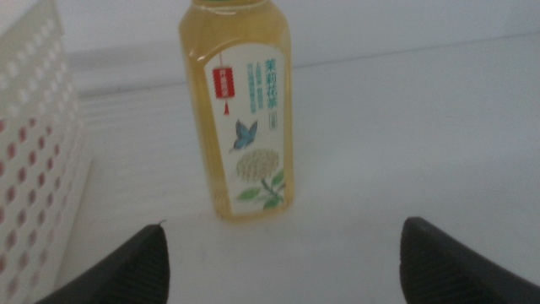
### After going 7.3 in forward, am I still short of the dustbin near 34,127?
No

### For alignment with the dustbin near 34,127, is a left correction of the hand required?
Yes

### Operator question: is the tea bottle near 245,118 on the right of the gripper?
No

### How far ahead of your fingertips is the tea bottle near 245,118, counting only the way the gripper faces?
Around 10.8 cm

